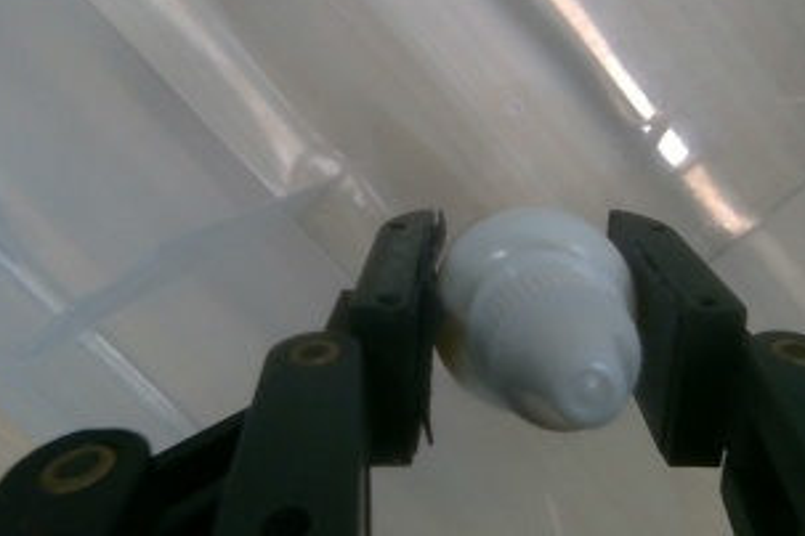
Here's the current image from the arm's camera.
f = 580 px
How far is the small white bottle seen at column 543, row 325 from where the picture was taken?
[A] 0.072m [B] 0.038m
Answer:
A
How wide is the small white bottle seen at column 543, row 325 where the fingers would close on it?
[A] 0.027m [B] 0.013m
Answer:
A
